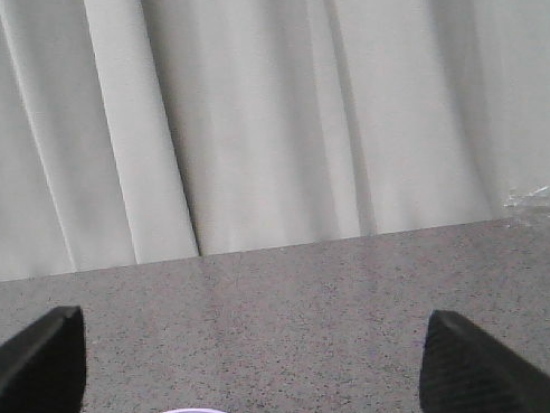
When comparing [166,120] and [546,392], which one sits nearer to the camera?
[546,392]

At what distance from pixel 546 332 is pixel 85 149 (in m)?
0.596

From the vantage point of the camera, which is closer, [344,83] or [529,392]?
[529,392]

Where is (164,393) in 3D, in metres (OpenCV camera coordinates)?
(-0.103, 0.175, 0.521)

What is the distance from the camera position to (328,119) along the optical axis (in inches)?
29.61

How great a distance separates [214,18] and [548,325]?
0.512m

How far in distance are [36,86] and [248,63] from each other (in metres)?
0.277

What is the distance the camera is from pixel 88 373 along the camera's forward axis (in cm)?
57.3

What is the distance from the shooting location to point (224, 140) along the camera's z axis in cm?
76.8

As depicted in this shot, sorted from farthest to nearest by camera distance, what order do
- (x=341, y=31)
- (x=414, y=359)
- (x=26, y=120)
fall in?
(x=26, y=120) > (x=341, y=31) > (x=414, y=359)

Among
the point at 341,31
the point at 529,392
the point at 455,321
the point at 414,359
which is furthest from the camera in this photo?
the point at 341,31

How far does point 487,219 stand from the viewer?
0.779 m

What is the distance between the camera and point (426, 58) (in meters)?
0.707

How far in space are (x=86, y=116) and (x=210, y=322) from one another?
0.337m

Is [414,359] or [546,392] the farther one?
[414,359]

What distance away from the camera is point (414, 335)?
0.553 m

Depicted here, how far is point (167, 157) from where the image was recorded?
0.749m

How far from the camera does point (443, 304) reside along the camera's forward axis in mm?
597

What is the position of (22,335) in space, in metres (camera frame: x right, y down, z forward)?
(-0.045, 0.023, 0.099)

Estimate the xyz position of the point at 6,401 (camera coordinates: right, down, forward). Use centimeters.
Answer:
(-4.1, 2.9, 8.4)

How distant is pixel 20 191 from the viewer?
2.597 ft

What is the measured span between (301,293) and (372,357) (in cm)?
15.2

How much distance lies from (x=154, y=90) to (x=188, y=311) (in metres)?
0.284
